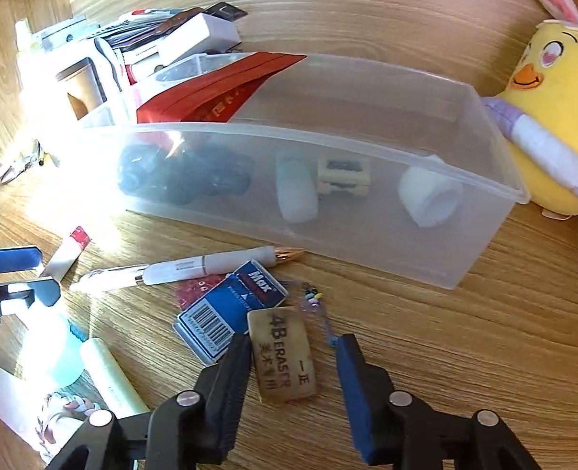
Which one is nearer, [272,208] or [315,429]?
[315,429]

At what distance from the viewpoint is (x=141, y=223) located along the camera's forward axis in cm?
19.1

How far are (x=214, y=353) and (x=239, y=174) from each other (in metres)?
0.08

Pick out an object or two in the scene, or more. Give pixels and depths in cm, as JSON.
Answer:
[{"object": "white pen", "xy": [196, 266], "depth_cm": 14.9}, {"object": "blue Max box", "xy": [230, 312], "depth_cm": 13.1}]

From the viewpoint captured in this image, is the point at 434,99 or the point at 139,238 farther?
the point at 434,99

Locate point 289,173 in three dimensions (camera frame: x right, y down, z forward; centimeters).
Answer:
(0.0, -2.6, 12.5)

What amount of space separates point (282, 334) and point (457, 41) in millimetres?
324

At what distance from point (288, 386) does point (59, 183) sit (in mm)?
320

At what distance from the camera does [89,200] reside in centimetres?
22.1

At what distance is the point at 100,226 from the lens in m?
0.19

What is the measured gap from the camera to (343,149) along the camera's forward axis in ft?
0.35

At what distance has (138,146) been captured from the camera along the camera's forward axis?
14.0cm

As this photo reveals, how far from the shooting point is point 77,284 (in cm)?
14.7

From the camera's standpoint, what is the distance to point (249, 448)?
9.5cm

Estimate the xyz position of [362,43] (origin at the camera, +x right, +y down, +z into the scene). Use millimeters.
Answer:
(79, -215, 271)

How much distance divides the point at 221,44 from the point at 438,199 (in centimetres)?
31.0

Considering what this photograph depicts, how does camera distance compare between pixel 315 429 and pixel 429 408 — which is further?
pixel 315 429

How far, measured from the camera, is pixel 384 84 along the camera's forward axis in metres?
0.21
